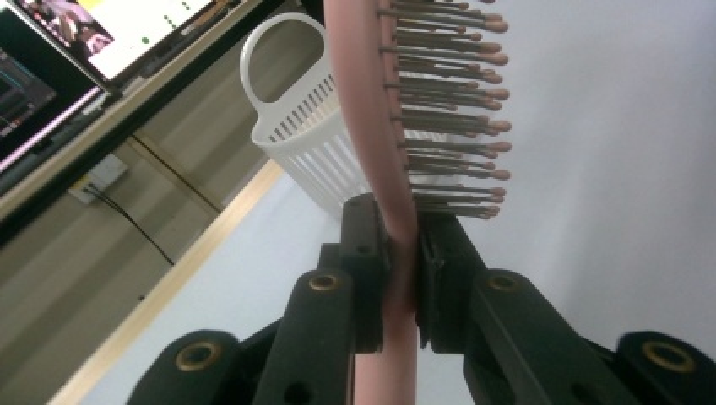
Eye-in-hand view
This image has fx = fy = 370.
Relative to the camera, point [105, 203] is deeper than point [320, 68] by 91.2 centimeters.
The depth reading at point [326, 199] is 27.0 centimeters.
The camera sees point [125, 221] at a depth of 125.9 centimeters.
